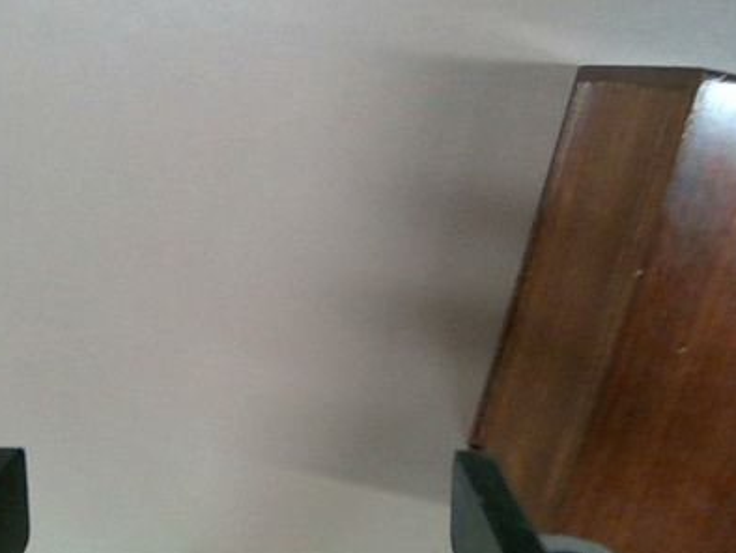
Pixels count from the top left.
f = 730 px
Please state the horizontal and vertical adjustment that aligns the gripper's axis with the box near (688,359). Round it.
right: 24 centimeters and down: 4 centimeters
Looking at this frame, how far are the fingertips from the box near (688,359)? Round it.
34 centimeters
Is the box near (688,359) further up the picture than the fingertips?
yes
